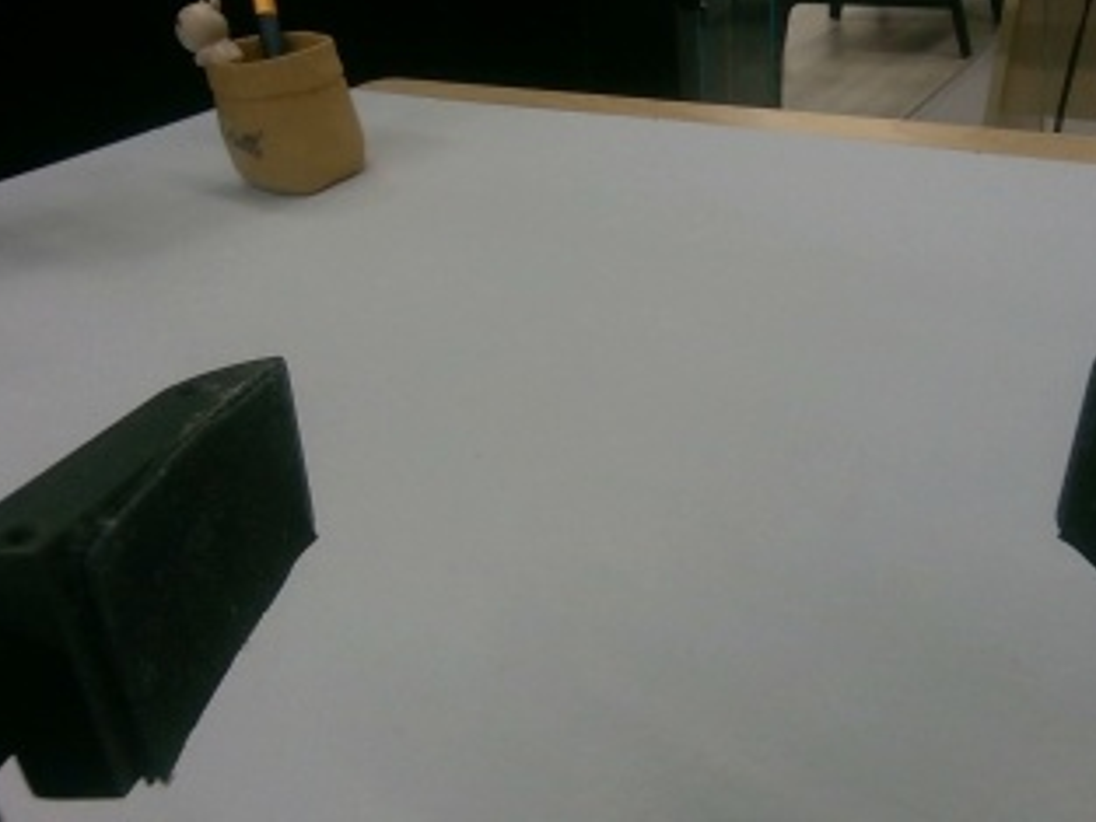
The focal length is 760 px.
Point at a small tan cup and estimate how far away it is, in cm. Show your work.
Position in the image: (281, 96)
Edges: (221, 129), (350, 97)
Span in pixels = √((350 - 221)² + (129 - 97)²) = 133 px
Physical span ≈ 7.7 cm
Depth = focal length · physical span / span in pixels = 760 · 7.7 / 133 = 44.0 cm
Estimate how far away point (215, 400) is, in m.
0.07
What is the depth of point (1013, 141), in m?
0.45
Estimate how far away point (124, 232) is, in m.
0.44
